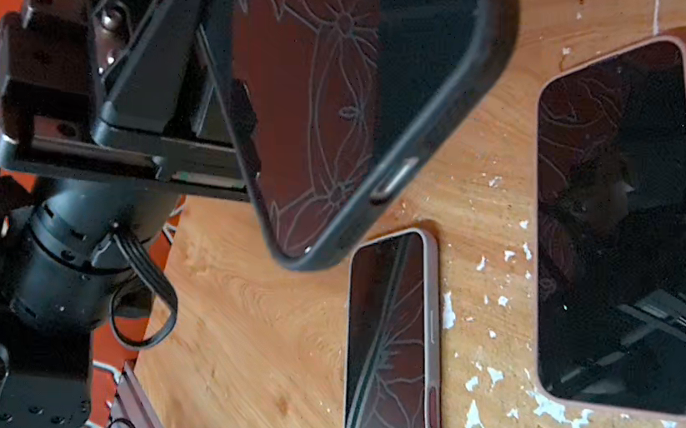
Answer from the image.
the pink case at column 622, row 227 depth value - 25.1 cm.
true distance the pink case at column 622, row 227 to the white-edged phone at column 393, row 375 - 15.3 cm.
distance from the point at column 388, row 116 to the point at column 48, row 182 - 15.9 cm.
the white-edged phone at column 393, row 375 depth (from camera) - 34.0 cm.
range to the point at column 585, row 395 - 24.8 cm.
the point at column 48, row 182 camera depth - 20.7 cm.
